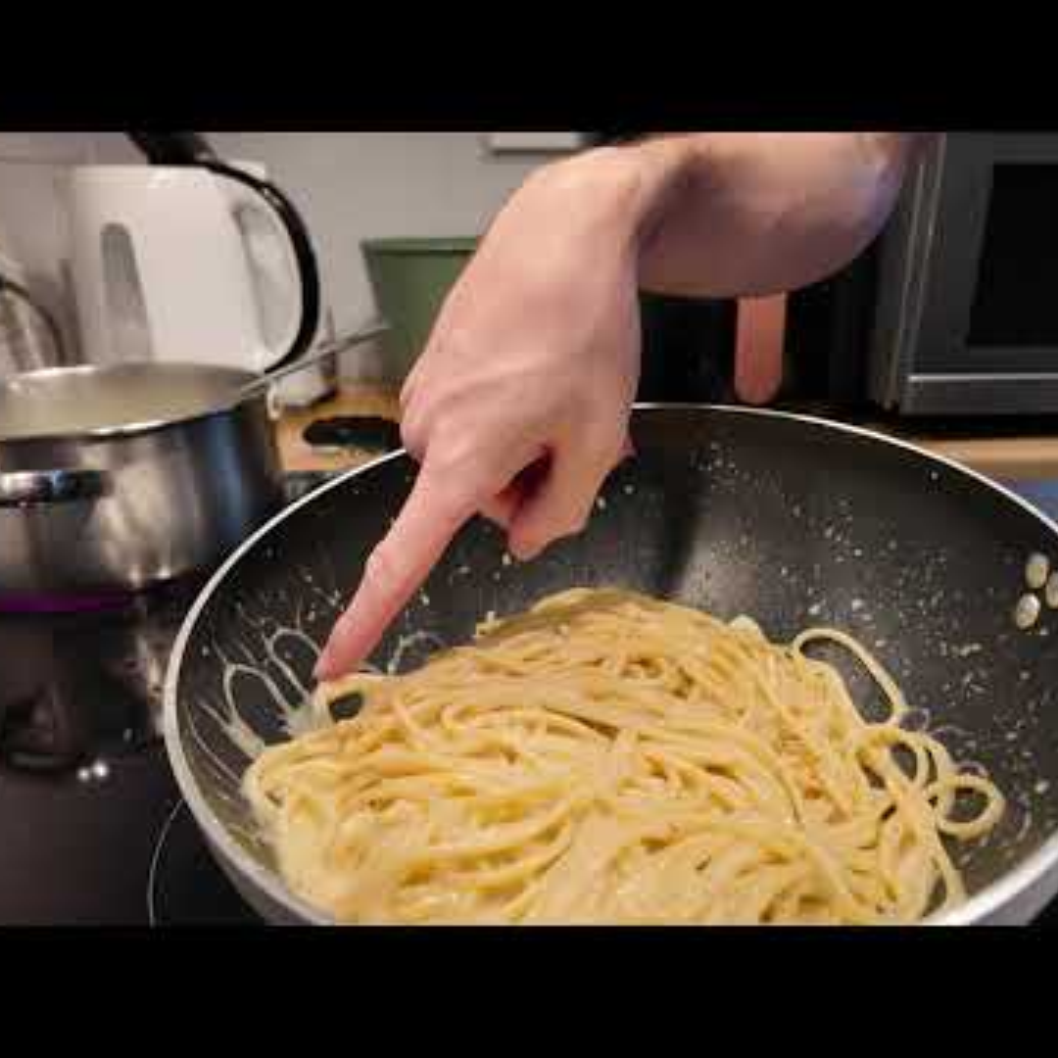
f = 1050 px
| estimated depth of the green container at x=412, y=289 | 32.8 inches. |
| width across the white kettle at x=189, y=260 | 7.8 inches. |
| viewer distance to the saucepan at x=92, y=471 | 20.0 inches. |
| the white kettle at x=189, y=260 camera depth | 29.0 inches. |
